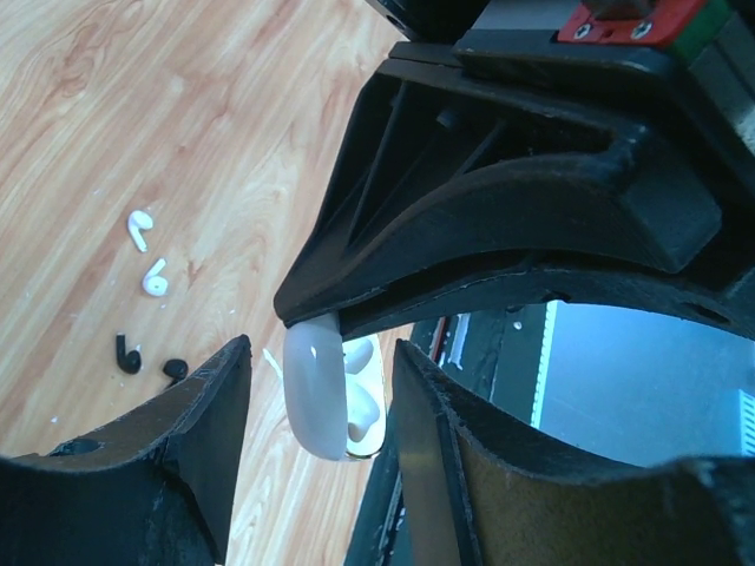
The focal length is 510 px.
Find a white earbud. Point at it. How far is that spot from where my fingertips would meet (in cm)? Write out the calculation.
Where the fingertips would meet: at (320, 347), depth: about 14.9 cm
White earbud: at (140, 221), depth: about 39.6 cm
Ahead = object depth - fingertip depth = 39.6 - 14.9 = 24.7 cm
Right of the fingertips: about -14.2 cm
Down from the fingertips: about -6.9 cm
Straight-line distance = sqrt(ahead^2 + right^2 + down^2) = sqrt(24.7^2 + (-14.2)^2 + (-6.9)^2) = 29.3 cm
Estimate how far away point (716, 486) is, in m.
0.034
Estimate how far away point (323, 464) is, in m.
0.409
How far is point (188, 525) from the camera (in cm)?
7.9
